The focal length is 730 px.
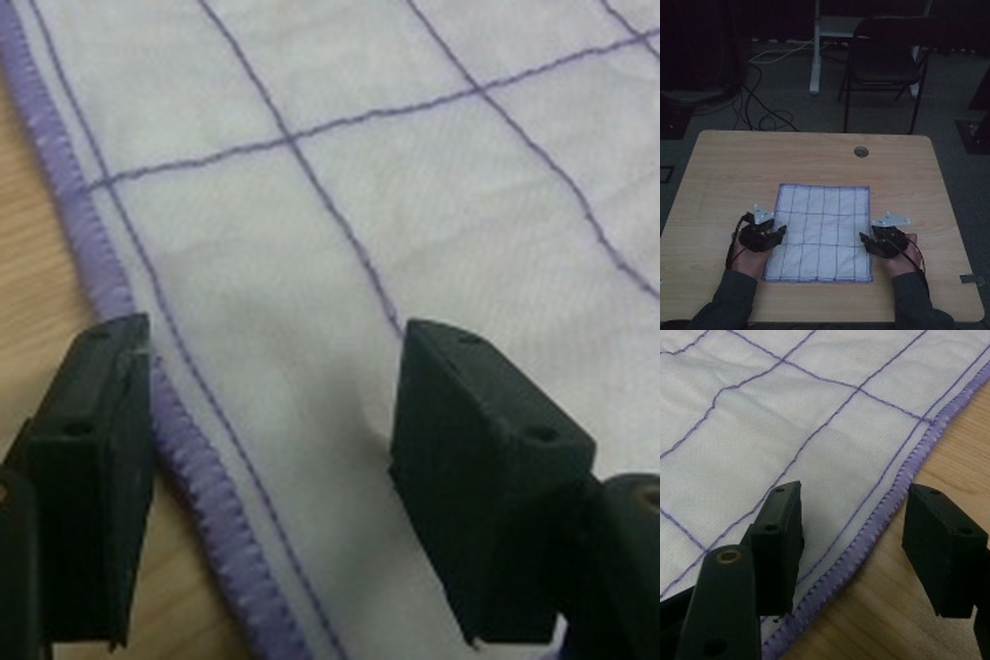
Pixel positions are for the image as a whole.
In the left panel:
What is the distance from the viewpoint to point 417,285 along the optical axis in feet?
0.436

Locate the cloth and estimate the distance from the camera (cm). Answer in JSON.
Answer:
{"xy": [542, 174], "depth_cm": 15.4}

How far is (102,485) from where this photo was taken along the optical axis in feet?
0.223

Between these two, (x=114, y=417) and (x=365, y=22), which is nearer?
(x=114, y=417)

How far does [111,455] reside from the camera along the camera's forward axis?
0.070 meters

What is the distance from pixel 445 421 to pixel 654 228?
0.089 metres

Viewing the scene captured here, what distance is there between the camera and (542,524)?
2.83 inches

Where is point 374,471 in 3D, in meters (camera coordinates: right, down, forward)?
(0.006, 0.022, 0.113)

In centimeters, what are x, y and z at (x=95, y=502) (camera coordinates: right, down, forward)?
(-2.3, 1.7, 6.8)

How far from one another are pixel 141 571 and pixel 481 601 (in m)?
0.047

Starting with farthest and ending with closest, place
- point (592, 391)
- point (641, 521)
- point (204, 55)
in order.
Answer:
point (204, 55) > point (592, 391) > point (641, 521)

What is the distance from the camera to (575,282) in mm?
141

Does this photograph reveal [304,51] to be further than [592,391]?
Yes

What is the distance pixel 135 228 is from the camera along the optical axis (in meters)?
0.127

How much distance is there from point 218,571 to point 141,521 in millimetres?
16

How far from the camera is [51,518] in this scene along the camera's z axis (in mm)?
68

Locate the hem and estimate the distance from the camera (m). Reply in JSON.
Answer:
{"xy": [204, 458], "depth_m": 0.107}

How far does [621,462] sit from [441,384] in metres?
0.048

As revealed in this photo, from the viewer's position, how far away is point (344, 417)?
0.381 feet
